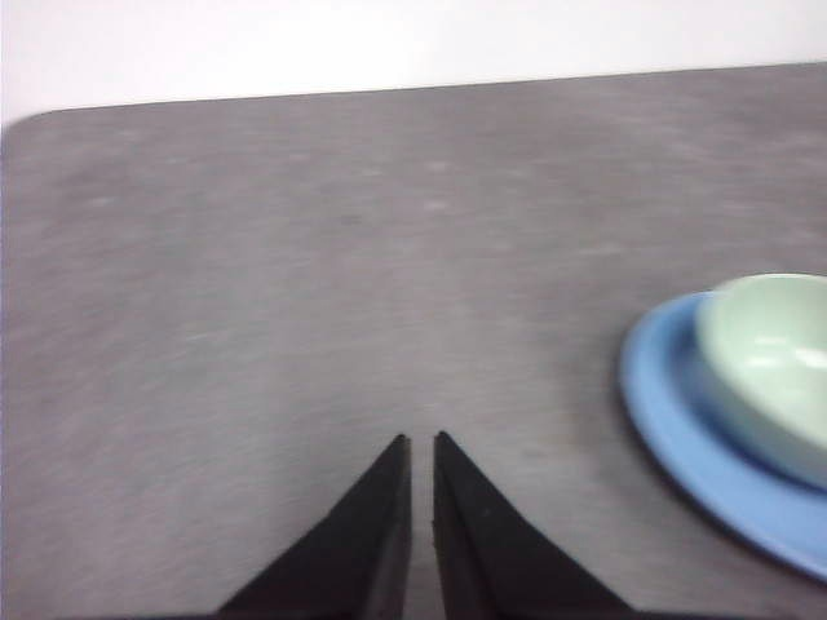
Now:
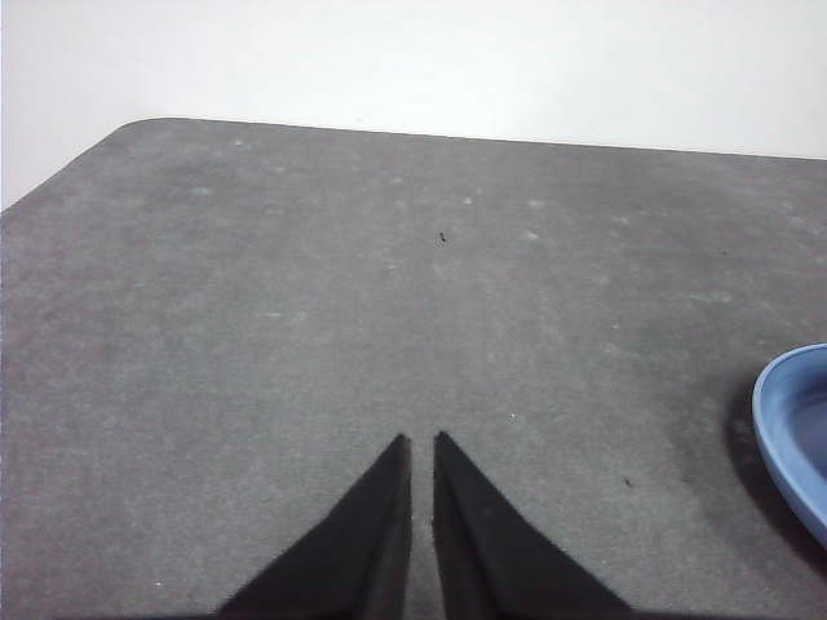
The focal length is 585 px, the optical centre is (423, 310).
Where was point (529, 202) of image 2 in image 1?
[429, 164]
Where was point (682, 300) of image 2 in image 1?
[575, 257]
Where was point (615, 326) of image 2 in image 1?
[516, 295]
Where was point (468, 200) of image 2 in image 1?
[371, 171]
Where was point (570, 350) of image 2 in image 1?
[477, 329]
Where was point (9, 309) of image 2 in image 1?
out of view
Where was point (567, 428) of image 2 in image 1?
[478, 409]
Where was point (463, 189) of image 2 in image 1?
[366, 158]
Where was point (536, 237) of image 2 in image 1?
[440, 205]
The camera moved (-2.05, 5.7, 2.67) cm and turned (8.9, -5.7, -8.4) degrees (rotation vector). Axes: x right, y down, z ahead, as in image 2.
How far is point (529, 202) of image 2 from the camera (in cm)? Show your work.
In image 1: (429, 164)
Lens distortion: small
Corrected for the turn = (429, 164) rotated by (-8.9, 5.7, 8.4) degrees = (501, 263)
Shift in y = 263 - 202 = 61 px
Pixels from centre = 263 - 310 = -47 px
Depth = (focal length * move down - pixels from centre * move ahead) / shift = (585 * 5.7 - (-47) * 2.67) / 61 = (3334.5 - (-125.49)) / 61 = 3459.99 / 61 = 56.7 cm
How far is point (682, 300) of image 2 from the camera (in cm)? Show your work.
In image 1: (575, 257)
Lens distortion: small
Corrected for the turn = (575, 257) rotated by (-8.9, 5.7, 8.4) degrees = (639, 376)
Shift in y = 376 - 300 = 76 px
Pixels from centre = 376 - 310 = 66 px
Depth = (focal length * move down - pixels from centre * move ahead) / shift = (585 * 5.7 - 66 * 2.67) / 76 = (3334.5 - 176.22) / 76 = 3158.28 / 76 = 41.6 cm
